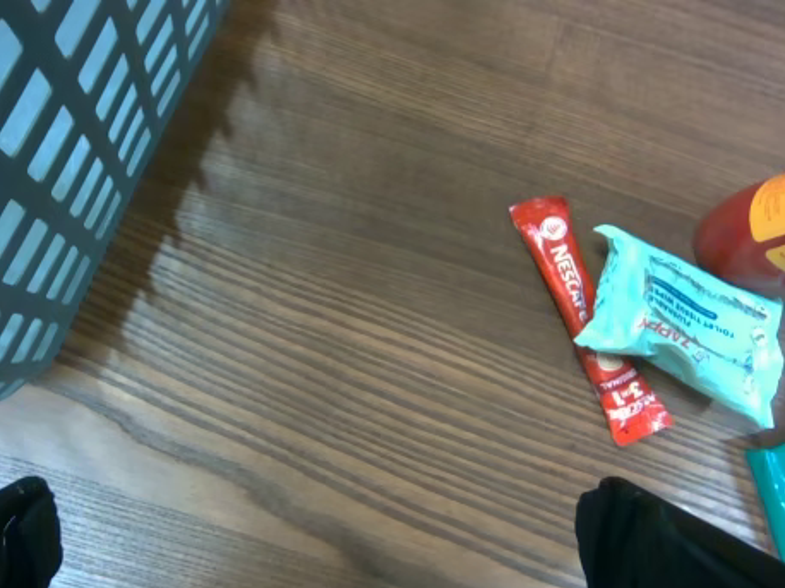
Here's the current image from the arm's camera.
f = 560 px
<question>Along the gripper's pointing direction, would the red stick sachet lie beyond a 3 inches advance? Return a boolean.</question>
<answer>true</answer>
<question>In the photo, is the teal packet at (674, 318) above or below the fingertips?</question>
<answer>above</answer>
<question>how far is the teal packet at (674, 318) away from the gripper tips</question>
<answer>roughly 11.1 inches</answer>
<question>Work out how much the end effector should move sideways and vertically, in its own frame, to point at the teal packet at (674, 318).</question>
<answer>right by 7.5 inches and down by 2.6 inches</answer>
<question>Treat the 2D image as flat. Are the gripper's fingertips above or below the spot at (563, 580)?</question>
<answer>above</answer>
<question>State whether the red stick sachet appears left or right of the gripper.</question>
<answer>right</answer>
